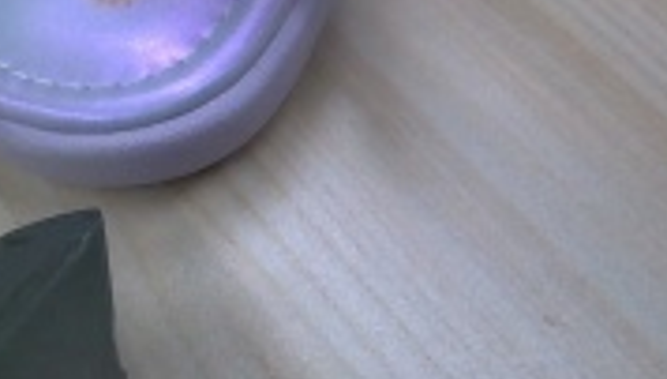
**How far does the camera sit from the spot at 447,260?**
The range from the camera to the spot at 447,260 is 10.8 cm.

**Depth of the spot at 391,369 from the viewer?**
The distance from the camera to the spot at 391,369 comes out to 10.1 cm.

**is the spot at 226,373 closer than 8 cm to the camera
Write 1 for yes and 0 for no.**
0

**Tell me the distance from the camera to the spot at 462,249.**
Seen from the camera, the spot at 462,249 lies at a depth of 10.8 cm.

